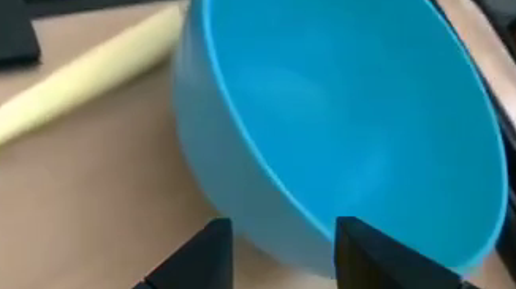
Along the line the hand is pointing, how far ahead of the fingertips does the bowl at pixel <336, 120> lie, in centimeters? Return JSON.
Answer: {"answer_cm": 14.6}
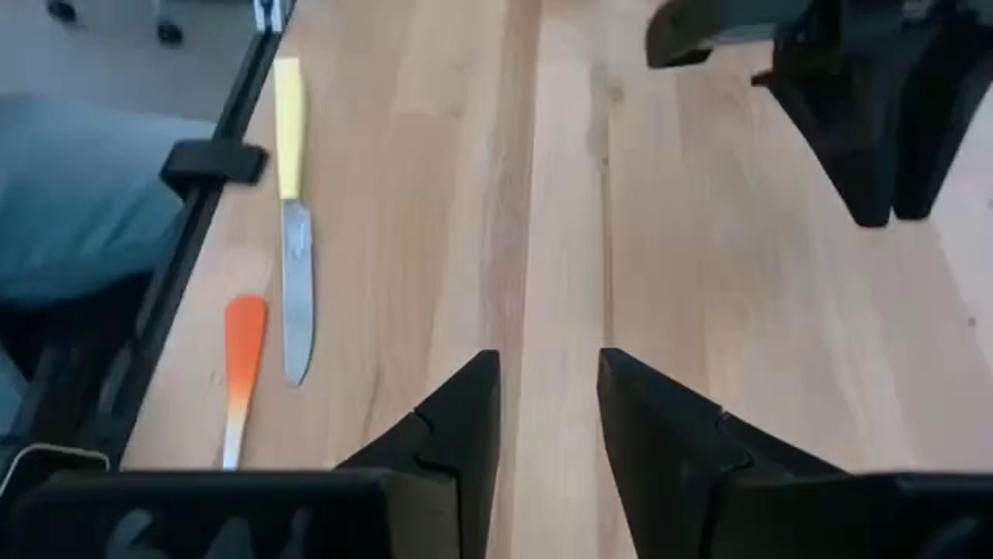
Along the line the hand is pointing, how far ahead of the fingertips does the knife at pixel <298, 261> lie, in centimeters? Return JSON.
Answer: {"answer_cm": 16.5}
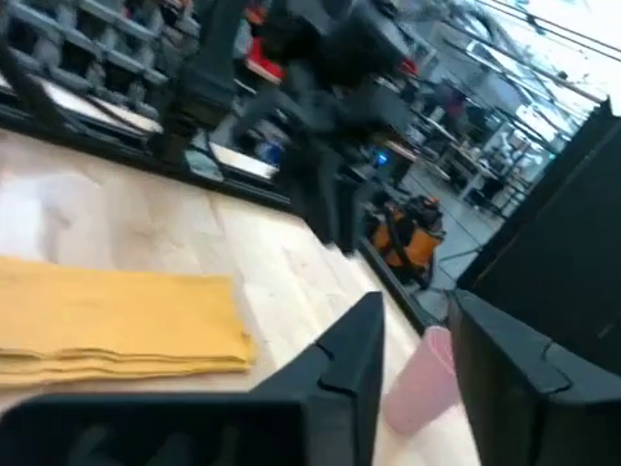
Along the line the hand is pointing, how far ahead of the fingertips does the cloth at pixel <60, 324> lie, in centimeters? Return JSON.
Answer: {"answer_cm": 17.5}
